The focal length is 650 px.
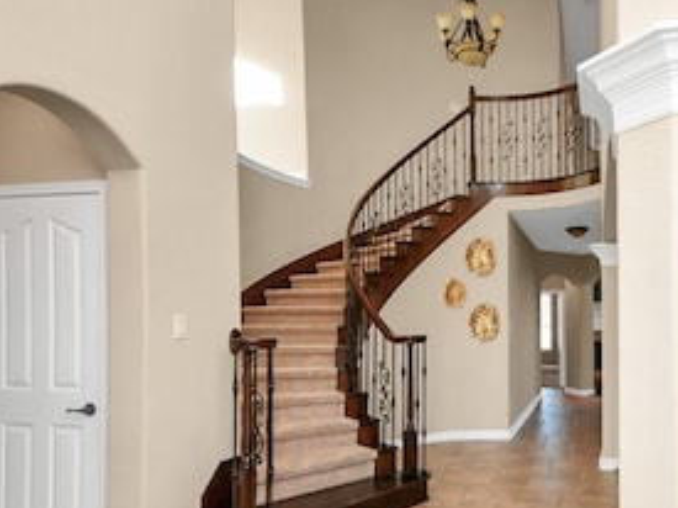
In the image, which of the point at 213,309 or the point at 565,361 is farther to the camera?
the point at 565,361

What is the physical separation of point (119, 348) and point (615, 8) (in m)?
2.82

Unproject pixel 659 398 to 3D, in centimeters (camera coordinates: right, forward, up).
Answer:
(89, 164, -40)

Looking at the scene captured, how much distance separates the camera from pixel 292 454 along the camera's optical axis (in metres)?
4.68

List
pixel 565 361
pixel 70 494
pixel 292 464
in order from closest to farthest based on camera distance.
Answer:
pixel 70 494
pixel 292 464
pixel 565 361

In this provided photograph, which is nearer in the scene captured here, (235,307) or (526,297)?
(235,307)

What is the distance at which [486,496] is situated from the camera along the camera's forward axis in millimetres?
5022

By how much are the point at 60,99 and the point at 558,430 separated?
7.13 meters

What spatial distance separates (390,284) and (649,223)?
5484 millimetres

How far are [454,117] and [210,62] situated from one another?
15.6 feet

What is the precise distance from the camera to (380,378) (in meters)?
7.25

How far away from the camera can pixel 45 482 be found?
3.82m

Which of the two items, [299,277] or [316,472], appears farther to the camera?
[299,277]

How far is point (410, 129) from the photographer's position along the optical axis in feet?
28.4

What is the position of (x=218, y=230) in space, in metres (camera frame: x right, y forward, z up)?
(-0.68, 4.17, 0.12)

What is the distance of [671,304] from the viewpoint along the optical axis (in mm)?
1628

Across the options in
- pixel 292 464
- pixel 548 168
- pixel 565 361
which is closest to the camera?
pixel 292 464

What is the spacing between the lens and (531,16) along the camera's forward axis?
8.88m

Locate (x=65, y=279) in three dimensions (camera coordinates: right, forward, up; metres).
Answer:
(-1.41, 3.86, -0.17)

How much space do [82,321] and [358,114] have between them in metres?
5.27

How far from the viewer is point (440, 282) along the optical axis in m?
7.92

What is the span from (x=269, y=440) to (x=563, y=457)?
385 cm

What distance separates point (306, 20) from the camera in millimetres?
7886
